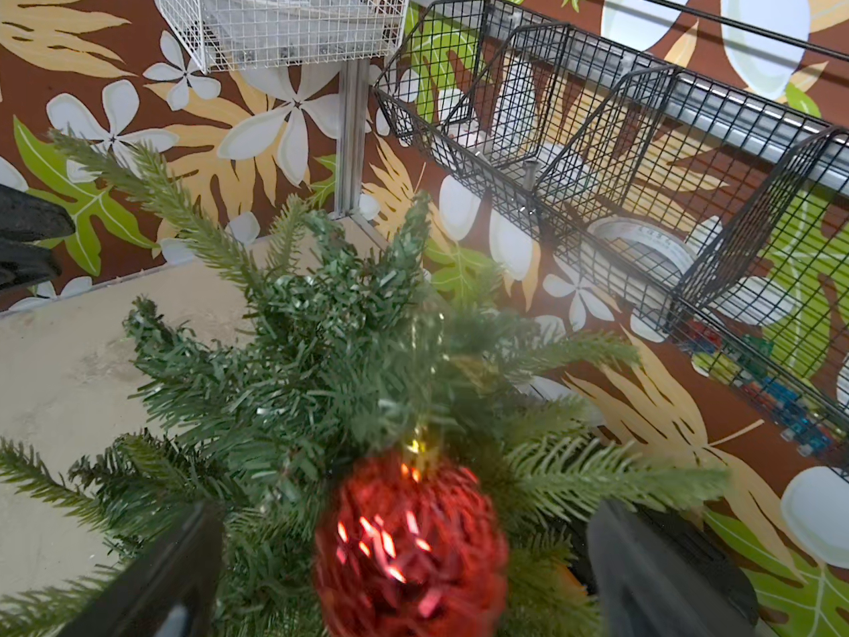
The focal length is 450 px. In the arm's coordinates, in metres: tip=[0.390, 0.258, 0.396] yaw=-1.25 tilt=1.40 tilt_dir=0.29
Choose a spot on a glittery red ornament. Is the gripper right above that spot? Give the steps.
Glittery red ornament: pixel (413, 550)
Spot straight below the gripper: (390, 583)
Gap right in the picture ~ 0.006 m
Gap up in the picture ~ 0.005 m
Picture right, in the arm's axes = (cos(yaw), sin(yaw)) = (cos(-1.25), sin(-1.25)) = (0.315, -0.949)
Picture up, in the arm's axes = (-sin(yaw), cos(yaw)) = (0.949, 0.315)
Move = gap right * picture right + gap up * picture up = 0.006 * (0.315, -0.949) + 0.005 * (0.949, 0.315) = (0.007, -0.004) m
Goal = tip + move = (0.390, 0.258) + (0.007, -0.004) = (0.397, 0.254) m
Length of the move = sqrt(0.007**2 + (-0.004)**2) = 0.008 m
Lined up (within 0.02 m)? 0.008 < 0.02, so yes
